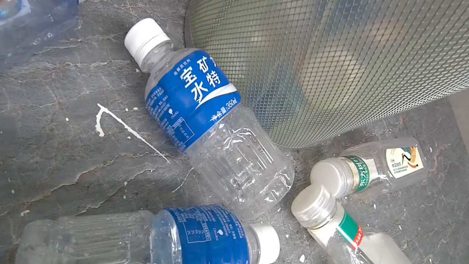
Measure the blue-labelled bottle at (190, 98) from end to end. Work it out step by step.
Real size ≈ 16.0 cm
Endpoints: (133, 26), (275, 203)
Apparent size = √((275 − 133)² + (203 − 26)²) = 227 px
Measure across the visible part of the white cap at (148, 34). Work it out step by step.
Real size ≈ 2.9 cm
Endpoints: (129, 51), (159, 26)
Apparent size = √((159 − 129)² + (51 − 26)²) = 39 px
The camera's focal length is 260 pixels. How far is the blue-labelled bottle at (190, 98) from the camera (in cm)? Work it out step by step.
Depth = focal length × real size ÷ apparent size = 260 × 16.0 ÷ 227 = 18.3 cm
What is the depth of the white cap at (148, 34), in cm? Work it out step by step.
Depth = focal length × real size ÷ apparent size = 260 × 2.9 ÷ 39 = 19.3 cm
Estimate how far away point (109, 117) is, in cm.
20.6
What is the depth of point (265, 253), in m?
0.191
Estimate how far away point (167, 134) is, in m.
0.206
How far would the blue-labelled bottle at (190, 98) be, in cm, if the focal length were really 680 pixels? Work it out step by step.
Depth = focal length × real size ÷ apparent size = 680 × 16.0 ÷ 227 = 47.9 cm
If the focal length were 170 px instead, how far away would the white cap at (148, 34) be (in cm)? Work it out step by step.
Depth = focal length × real size ÷ apparent size = 170 × 2.9 ÷ 39 = 12.6 cm
